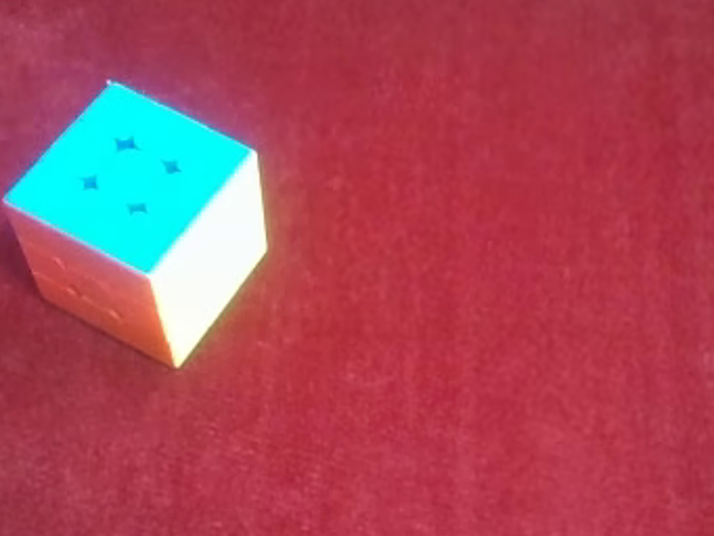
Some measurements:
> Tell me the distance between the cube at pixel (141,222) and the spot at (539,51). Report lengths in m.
0.190
